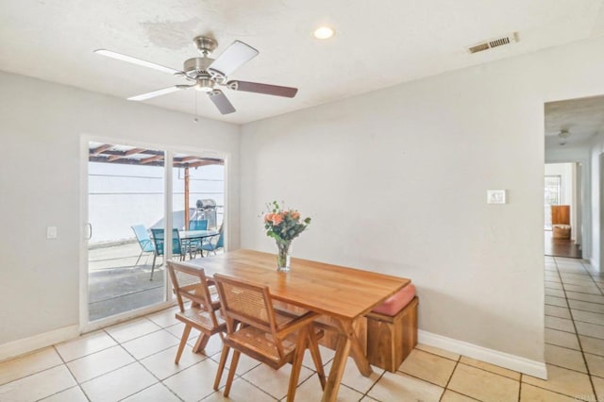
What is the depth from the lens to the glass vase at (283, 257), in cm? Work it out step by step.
Edges: (284, 240), (282, 271)
Actual size across the view ~ 26.4 cm
Size in pixels = sqrt((284 - 282)**2 + (271 - 240)**2) = 31 px
Focal length ~ 300 px
Distance = focal length * actual size / size in pixels = 300 * 26.4 / 31 = 255.5 cm
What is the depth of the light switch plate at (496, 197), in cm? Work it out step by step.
Edges: (486, 196), (506, 196)
Actual size across the view ~ 16.1 cm
Size in pixels = 506 - 486 = 20 px
Distance = focal length * actual size / size in pixels = 300 * 16.1 / 20 = 241.5 cm
